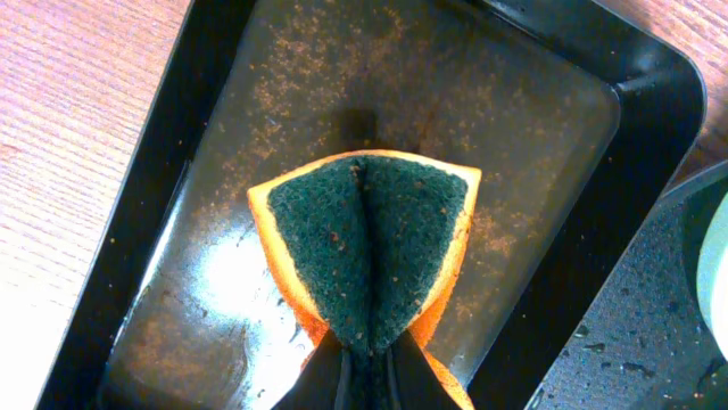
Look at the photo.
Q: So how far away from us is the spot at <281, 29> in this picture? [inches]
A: 6.2
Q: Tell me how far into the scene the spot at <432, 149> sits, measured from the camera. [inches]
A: 6.8
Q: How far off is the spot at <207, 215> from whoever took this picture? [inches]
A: 6.7
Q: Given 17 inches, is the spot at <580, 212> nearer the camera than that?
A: yes
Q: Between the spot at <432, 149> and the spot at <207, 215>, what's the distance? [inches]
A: 4.3
